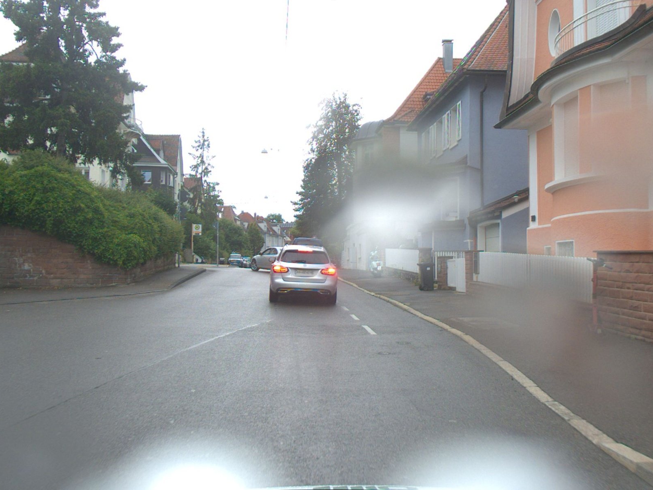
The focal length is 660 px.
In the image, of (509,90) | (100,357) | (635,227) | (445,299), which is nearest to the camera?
(100,357)

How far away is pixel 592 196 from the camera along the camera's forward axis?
14.4m

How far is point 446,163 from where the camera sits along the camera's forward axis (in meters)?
26.8

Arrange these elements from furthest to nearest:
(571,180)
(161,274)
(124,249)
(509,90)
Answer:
(161,274) → (124,249) → (509,90) → (571,180)

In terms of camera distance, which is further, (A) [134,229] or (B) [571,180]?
(A) [134,229]

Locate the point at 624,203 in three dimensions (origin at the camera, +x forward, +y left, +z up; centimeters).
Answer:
(1380, -626, 84)

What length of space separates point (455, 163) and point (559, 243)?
36.9ft

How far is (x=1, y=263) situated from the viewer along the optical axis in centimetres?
2207

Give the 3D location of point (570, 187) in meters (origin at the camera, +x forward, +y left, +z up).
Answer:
(15.14, -5.63, 1.26)

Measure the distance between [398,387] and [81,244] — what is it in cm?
1724

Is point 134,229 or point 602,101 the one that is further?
point 134,229

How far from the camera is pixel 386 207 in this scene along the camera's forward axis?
43.1 m

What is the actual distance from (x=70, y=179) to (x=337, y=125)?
3289 centimetres

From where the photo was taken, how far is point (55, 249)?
22200 mm

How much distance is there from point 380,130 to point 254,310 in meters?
29.3

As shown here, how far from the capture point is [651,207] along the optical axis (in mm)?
13564

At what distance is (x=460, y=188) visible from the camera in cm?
2667

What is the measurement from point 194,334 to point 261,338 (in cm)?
115

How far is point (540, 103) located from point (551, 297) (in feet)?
20.0

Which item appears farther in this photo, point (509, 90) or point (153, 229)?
point (153, 229)

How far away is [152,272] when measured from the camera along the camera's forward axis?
86.0 feet

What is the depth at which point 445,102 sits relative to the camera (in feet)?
97.3

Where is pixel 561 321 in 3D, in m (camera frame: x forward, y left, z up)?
(12.55, -4.48, -1.39)
